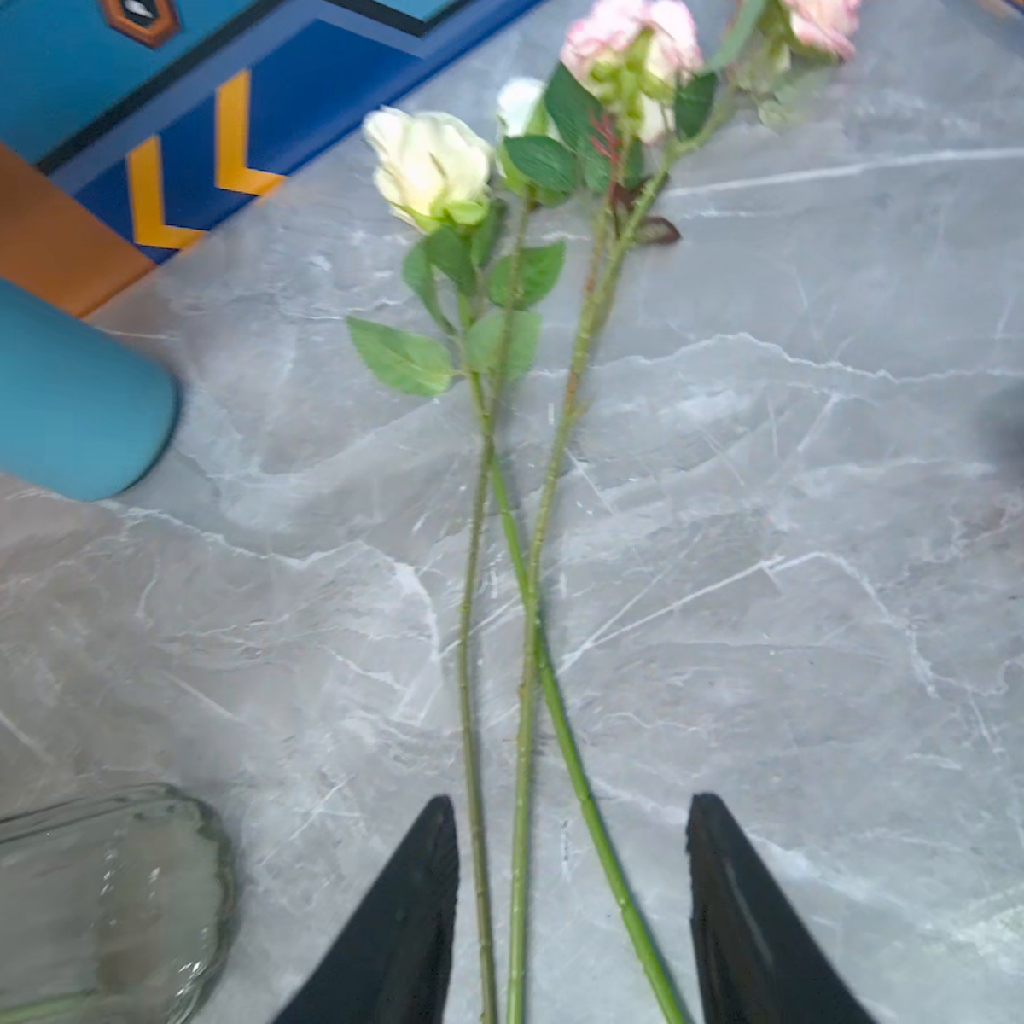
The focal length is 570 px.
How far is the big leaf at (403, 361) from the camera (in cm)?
25.4
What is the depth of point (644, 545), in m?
0.25
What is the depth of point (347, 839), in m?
0.25
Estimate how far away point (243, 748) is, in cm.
28.2
